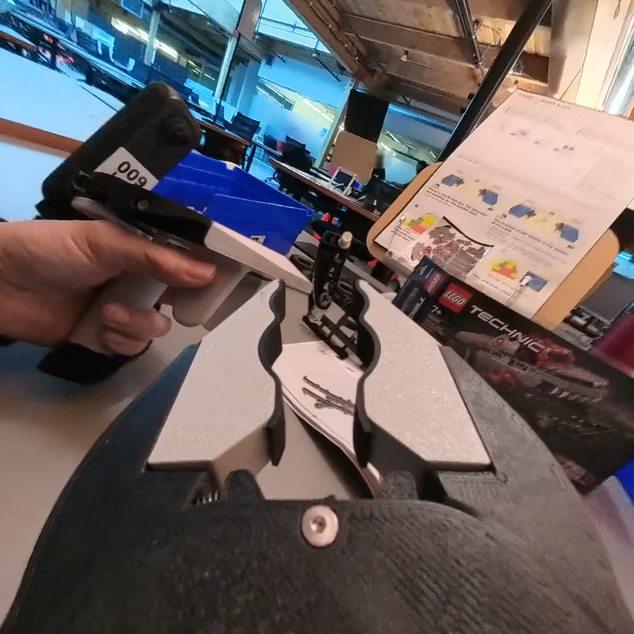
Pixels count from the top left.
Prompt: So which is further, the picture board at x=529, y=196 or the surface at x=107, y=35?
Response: The surface at x=107, y=35

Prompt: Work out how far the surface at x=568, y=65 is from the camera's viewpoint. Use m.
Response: 3.12 metres

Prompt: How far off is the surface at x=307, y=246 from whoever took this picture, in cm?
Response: 78 centimetres

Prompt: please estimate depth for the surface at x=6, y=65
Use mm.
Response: 888 millimetres

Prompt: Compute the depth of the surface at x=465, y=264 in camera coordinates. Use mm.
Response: 508 millimetres

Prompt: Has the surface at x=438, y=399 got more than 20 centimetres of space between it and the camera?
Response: No

